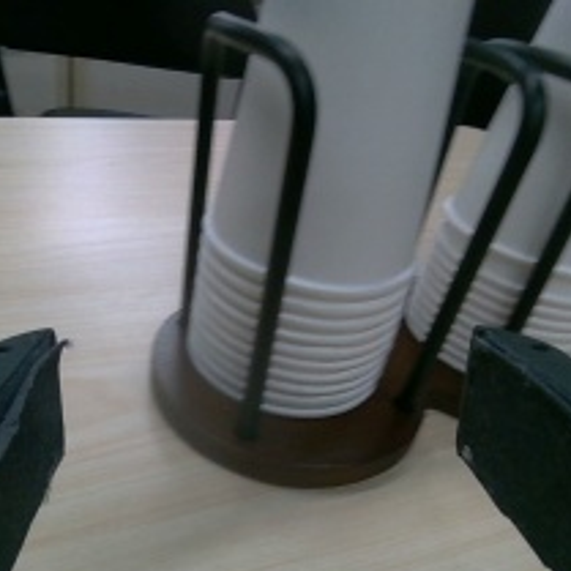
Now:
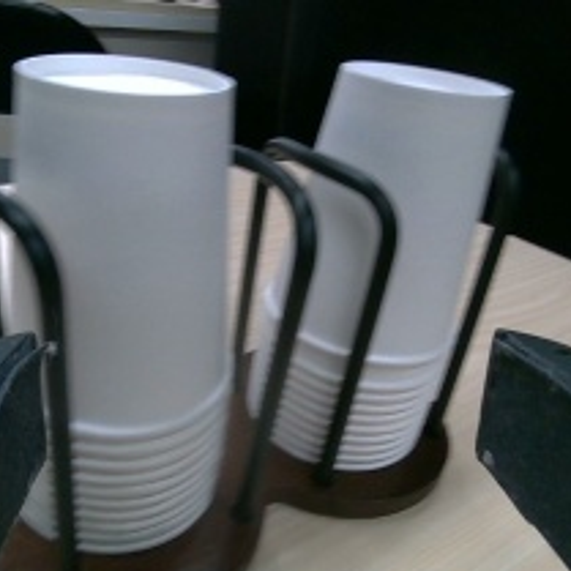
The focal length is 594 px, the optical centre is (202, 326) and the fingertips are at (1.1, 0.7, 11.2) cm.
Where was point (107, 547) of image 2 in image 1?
[281, 409]
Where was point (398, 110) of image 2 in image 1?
out of view
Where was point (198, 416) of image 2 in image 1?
[390, 288]
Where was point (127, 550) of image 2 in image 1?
[297, 415]
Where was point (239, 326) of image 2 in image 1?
[419, 228]
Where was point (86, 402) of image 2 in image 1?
[297, 256]
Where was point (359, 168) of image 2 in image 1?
out of view
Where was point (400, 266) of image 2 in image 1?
out of view
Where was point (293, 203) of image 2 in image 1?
[523, 84]
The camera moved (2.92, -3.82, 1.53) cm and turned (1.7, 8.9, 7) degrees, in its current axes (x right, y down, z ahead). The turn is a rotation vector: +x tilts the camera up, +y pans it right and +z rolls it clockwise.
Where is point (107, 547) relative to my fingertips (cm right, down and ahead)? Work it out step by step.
Match in image 1: (281, 409)
Lens distortion: small
With the camera's turn undone = (281, 409) rotated by (-1.7, -8.9, -7) degrees = (199, 422)
Disparity in y = 422 − 547 = -125 px
Pixels from centre = 422 − 326 = 96 px
Depth = (focal length × move down − pixels from centre × move ahead) ÷ disparity = (594 × (-3.82) − 96 × 1.53) ÷ (-125) = (-2269.08 − 146.88) ÷ (-125) = -2415.96 ÷ (-125) = 19.3 cm
Right of the camera = (x − centre x) × depth ÷ focal length = (107 − 202) × 19.3 ÷ 594 = -3.1 cm
Down from the camera = (y − centre y) × depth ÷ focal length = (547 − 326) × 19.3 ÷ 594 = 7.2 cm
Offset = (right, down, depth) − fingertips = (-3.1, 7.2, 19.3) − (1.1, 0.7, 11.2) = (-4.2, 6.5, 8.1) cm
Is that point where the fingertips would close? no
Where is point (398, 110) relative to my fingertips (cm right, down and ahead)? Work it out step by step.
Match in image 1: out of view, so can't triangulate
Estimated depth ≈ 17.6 cm
Right of the camera = (x − centre x) × depth ÷ focal length = (398 − 202) × 17.6 ÷ 594 = 5.8 cm
Down from the camera = (y − centre y) × depth ÷ focal length = (110 − 326) × 17.6 ÷ 594 = -6.4 cm
Offset = (right, down, depth) − fingertips = (5.8, -6.4, 17.6) − (1.1, 0.7, 11.2) = (4.7, -7.1, 6.4) cm
Is that point where the fingertips would close? no
